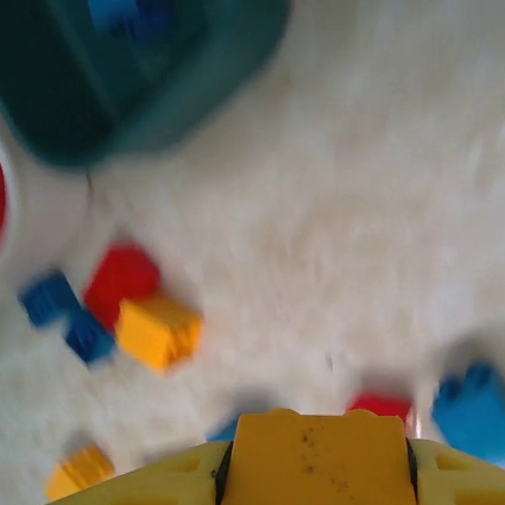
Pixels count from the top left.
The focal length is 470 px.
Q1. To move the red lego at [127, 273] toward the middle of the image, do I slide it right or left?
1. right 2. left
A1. 1

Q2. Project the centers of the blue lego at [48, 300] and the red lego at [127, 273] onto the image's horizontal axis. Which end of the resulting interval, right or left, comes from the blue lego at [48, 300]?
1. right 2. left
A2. 2

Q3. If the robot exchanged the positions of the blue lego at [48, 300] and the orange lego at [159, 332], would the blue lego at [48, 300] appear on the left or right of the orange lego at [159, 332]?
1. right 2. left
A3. 1

